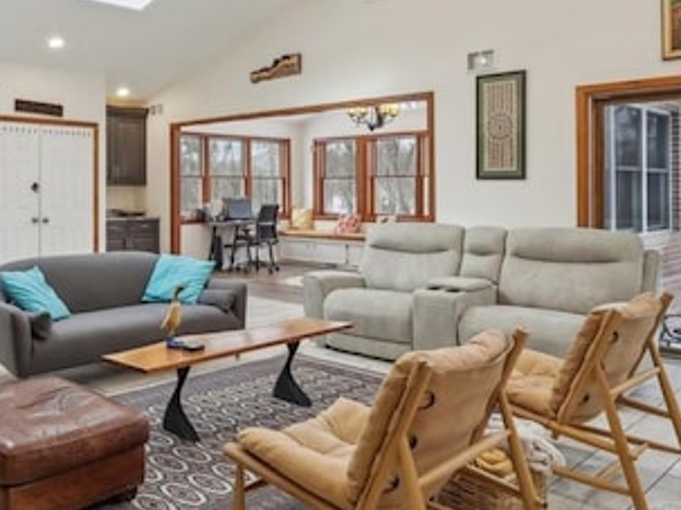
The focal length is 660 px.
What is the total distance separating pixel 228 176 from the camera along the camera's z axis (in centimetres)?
1096

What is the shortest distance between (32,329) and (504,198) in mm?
3926

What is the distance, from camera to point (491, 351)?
2089 millimetres

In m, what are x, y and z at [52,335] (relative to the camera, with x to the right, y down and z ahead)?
(-1.81, 0.51, 3.98)

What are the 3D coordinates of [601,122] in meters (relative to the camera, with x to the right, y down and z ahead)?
(1.97, -1.05, 5.50)

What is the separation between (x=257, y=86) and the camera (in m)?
7.52

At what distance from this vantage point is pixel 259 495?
2819 mm

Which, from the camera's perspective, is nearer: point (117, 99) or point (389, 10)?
point (389, 10)

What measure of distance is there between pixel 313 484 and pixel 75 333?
262 centimetres

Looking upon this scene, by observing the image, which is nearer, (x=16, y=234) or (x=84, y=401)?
(x=84, y=401)

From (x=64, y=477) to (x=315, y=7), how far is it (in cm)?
573

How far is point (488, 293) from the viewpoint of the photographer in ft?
16.6

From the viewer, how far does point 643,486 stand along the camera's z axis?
3.19m

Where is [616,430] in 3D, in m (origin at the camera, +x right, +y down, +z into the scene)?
(1.01, 0.65, 2.77)

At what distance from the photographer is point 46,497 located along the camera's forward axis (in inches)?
93.3

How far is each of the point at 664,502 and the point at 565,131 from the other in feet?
10.6

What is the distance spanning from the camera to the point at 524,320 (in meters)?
4.60

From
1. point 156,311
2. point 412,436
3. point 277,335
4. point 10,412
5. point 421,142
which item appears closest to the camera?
point 412,436

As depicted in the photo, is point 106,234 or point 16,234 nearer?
point 16,234

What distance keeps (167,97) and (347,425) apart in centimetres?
702

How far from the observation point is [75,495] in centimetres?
247

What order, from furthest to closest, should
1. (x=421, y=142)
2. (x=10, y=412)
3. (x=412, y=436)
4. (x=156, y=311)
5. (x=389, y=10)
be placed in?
(x=421, y=142) → (x=389, y=10) → (x=156, y=311) → (x=10, y=412) → (x=412, y=436)

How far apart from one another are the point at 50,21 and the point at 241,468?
5.56 meters
